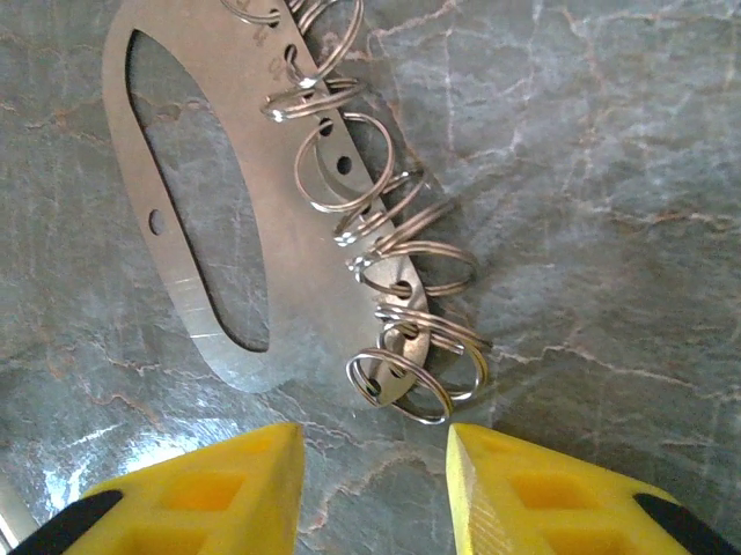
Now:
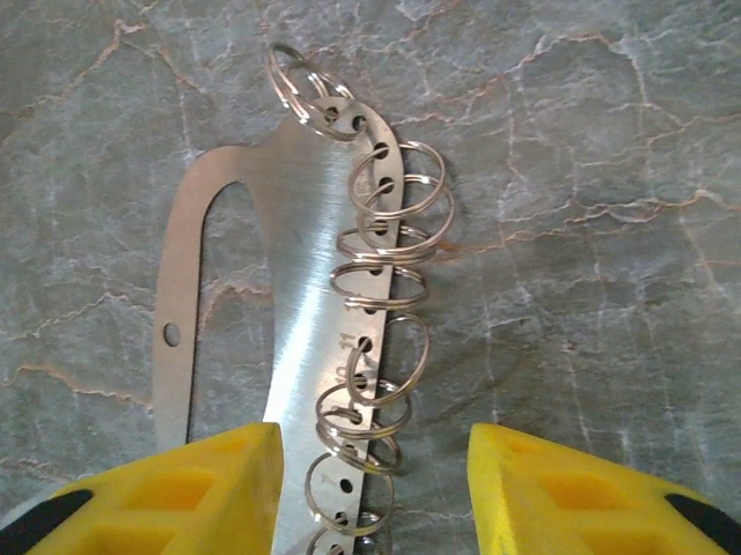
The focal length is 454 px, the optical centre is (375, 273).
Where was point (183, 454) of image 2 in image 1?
on the gripper
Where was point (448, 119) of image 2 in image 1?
out of view
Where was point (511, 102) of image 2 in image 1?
out of view
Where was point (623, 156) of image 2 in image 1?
out of view
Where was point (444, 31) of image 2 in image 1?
out of view
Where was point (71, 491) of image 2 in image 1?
on the gripper
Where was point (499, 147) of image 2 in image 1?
out of view
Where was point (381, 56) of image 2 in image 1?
out of view
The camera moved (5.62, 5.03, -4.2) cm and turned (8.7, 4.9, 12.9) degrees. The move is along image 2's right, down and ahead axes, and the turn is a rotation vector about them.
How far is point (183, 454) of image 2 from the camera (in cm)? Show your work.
In image 1: it moves with the camera, so can't triangulate
Depth ≈ 7.5 cm
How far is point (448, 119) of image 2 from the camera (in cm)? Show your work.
In image 1: out of view, so can't triangulate
Depth ≈ 10.5 cm
